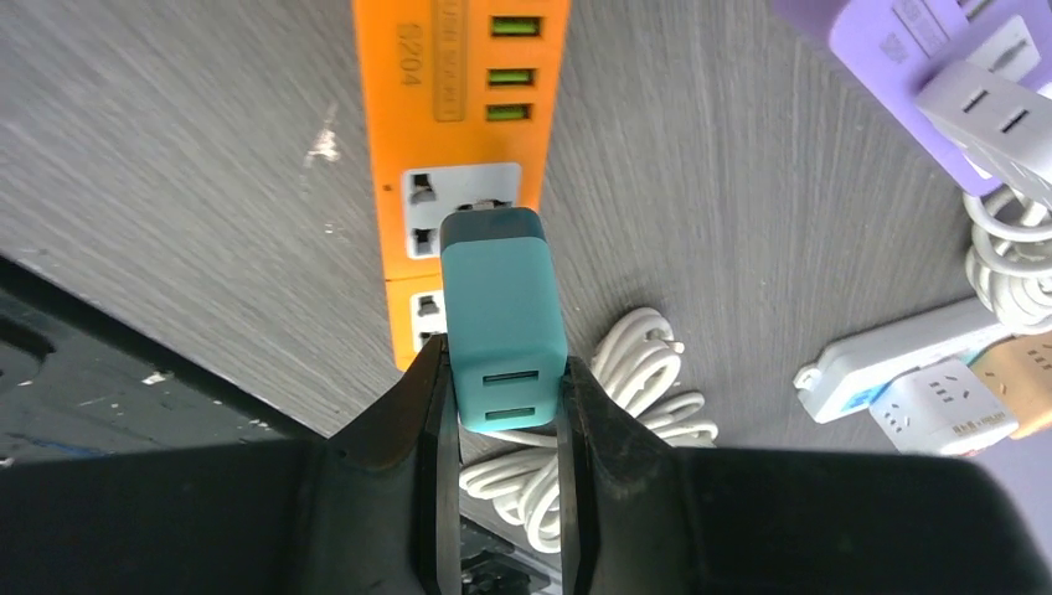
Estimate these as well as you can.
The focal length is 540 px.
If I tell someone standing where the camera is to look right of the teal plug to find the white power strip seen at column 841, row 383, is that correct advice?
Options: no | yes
yes
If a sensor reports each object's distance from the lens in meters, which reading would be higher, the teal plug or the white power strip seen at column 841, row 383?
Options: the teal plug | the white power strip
the white power strip
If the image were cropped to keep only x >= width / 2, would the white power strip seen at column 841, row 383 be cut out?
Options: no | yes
no
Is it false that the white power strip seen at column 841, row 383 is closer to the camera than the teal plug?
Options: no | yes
yes
